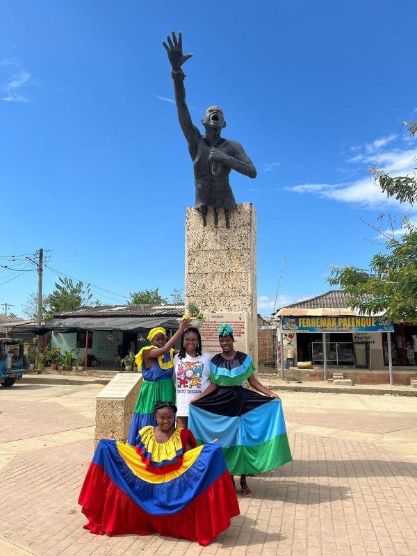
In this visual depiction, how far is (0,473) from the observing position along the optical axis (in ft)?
17.8

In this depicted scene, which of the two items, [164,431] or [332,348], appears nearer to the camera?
[164,431]

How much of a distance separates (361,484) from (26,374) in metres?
18.5

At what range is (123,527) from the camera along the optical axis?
356cm

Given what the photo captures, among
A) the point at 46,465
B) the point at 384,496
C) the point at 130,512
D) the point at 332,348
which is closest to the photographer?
the point at 130,512

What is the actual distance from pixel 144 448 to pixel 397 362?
60.5 ft

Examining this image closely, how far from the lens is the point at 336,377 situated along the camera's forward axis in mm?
16688

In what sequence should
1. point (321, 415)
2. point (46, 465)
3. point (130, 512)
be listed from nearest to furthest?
point (130, 512)
point (46, 465)
point (321, 415)

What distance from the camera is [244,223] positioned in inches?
239

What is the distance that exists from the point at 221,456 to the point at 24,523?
1.88 metres

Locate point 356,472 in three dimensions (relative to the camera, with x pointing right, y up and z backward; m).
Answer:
(1.82, -2.39, -5.41)

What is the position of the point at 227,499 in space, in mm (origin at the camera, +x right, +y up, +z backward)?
(145, -1680, -3352)

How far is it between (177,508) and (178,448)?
430mm

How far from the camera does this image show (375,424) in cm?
892

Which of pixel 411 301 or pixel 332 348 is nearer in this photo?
pixel 411 301

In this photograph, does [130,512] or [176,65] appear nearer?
[130,512]

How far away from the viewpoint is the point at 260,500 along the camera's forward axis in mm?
4422

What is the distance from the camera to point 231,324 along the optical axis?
5.75 m

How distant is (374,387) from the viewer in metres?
15.5

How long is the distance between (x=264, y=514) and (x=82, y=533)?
1599mm

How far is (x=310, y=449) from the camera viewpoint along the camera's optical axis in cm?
674

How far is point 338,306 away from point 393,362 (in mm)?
3396

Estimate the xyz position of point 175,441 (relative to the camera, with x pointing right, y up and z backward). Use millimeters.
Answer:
(-272, -1348, -3637)
